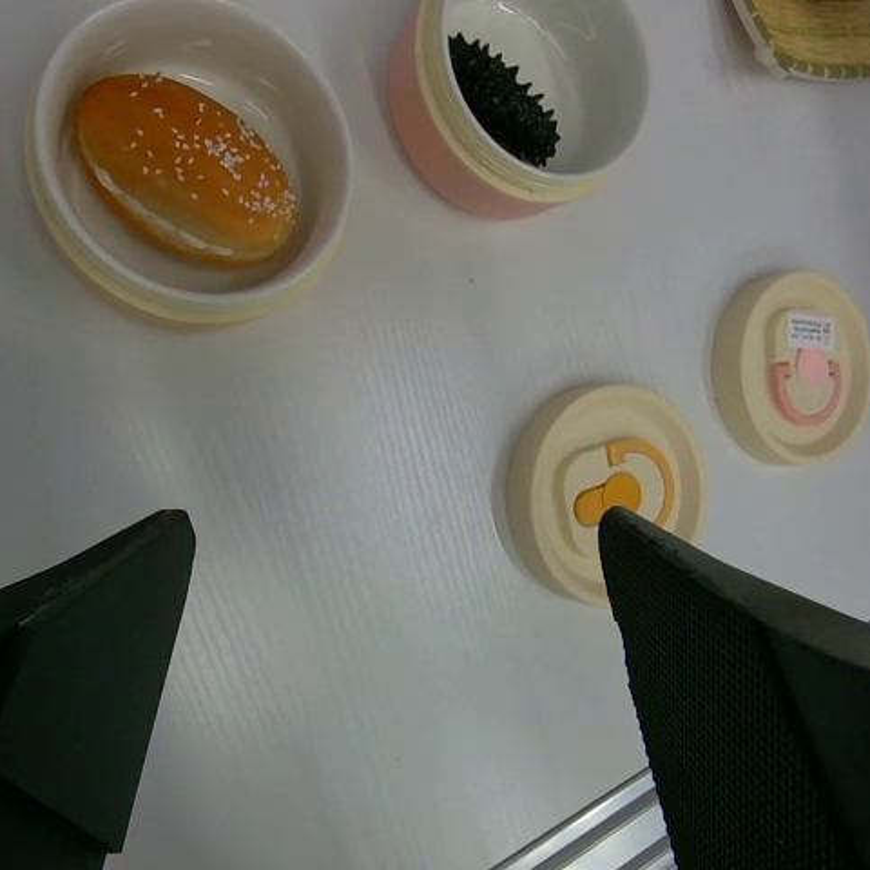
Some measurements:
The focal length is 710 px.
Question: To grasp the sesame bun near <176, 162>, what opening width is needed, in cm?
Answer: About 5.3cm.

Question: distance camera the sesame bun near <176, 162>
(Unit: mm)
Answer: About 235mm.

